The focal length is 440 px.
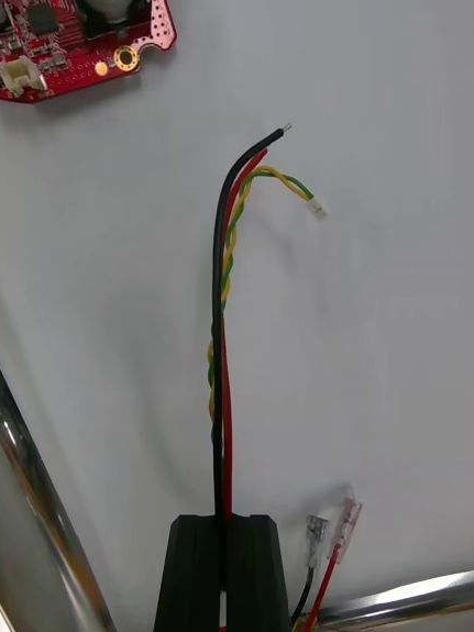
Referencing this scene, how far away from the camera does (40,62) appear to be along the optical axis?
107mm

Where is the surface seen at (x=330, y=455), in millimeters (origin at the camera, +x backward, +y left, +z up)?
(-157, -34, -50)

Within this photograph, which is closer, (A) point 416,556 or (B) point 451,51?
(B) point 451,51

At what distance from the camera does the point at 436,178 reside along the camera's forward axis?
132mm

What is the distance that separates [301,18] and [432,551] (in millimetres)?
193

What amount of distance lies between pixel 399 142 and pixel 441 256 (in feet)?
0.125

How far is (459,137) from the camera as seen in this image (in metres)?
0.129

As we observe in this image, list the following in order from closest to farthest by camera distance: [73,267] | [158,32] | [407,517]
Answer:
[158,32], [73,267], [407,517]

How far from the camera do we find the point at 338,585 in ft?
0.571

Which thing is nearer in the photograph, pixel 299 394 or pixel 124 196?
pixel 124 196

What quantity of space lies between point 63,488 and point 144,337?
6.6 cm

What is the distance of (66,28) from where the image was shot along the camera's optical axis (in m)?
0.107

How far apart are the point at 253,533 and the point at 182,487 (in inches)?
2.53

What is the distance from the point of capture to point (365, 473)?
0.160 m

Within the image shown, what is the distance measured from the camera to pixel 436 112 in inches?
5.00

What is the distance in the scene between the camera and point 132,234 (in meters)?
0.131

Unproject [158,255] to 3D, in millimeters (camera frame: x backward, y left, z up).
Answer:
(-133, 24, 19)

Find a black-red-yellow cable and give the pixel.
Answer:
(219, 295)
